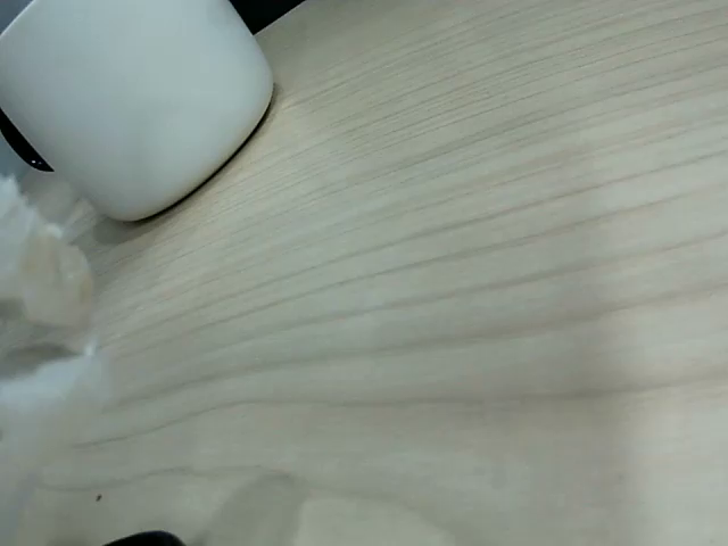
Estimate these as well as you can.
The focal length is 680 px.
The depth at the mug at (137, 104) is 6 inches.
From the viewpoint, point (367, 25) is farther than point (551, 313) by approximately 4 inches.
Of point (438, 438) and point (290, 365), the lower depth value goes to point (438, 438).
The vector from the mug at (137, 104) to point (367, 25) has a length of 3 inches.
The distance from the camera to point (212, 291) is 6 inches.
The depth at point (477, 157) is 5 inches.
